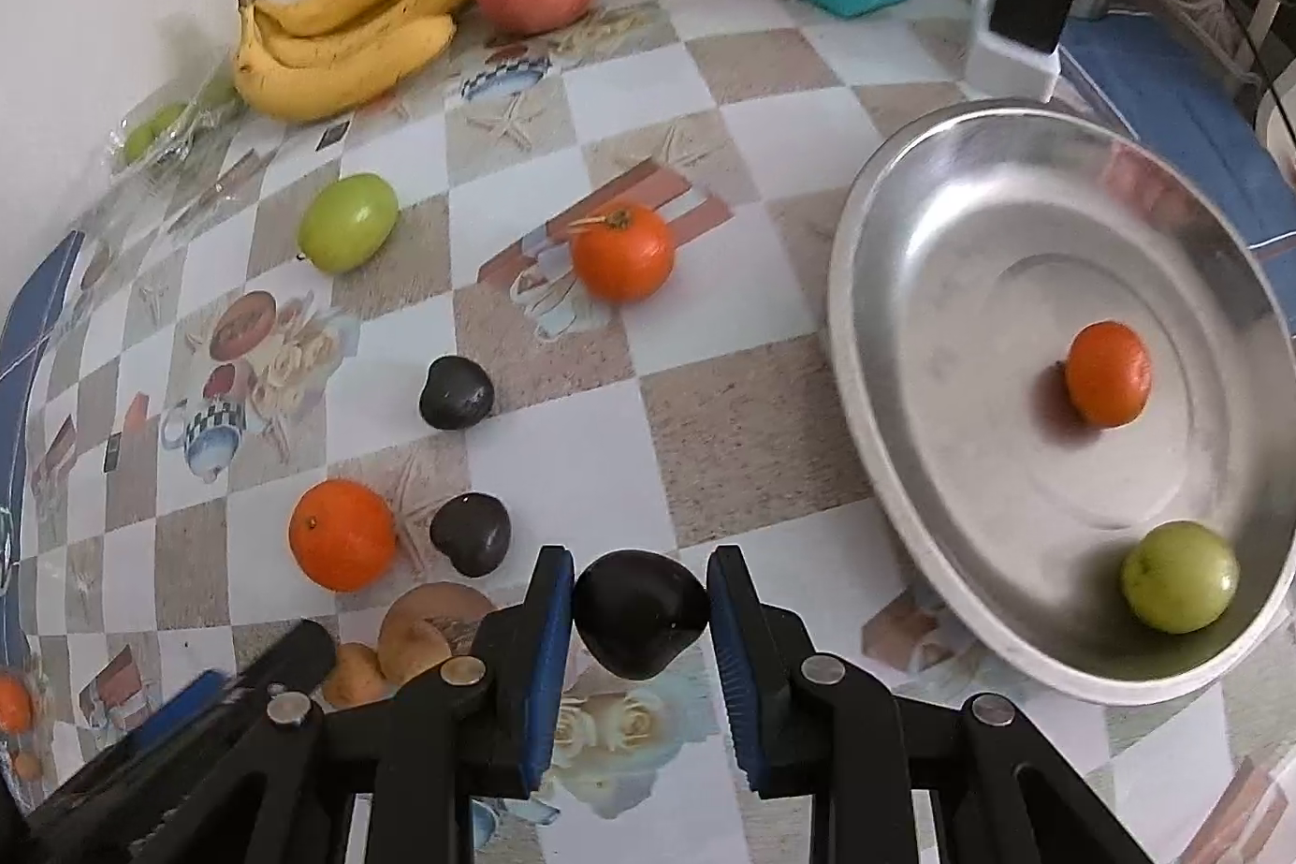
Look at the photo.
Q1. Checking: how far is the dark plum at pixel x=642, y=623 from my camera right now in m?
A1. 0.111m.

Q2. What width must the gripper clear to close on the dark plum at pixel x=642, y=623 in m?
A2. 0.028m.

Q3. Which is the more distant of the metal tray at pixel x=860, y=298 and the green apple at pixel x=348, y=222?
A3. The green apple.

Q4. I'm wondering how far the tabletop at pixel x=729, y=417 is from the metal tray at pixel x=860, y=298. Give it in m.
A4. 0.059m.

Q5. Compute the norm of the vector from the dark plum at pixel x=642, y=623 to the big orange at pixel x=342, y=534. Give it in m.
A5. 0.113m.

